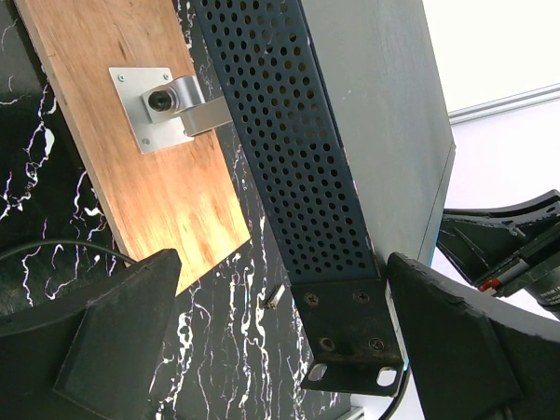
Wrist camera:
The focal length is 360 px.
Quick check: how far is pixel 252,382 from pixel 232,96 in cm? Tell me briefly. From pixel 252,382 to pixel 232,96 it is 51.4 cm.
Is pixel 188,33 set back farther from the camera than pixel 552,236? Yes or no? Yes
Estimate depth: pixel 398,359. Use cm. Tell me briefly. The camera sees pixel 398,359 at a depth of 15.2 cm.
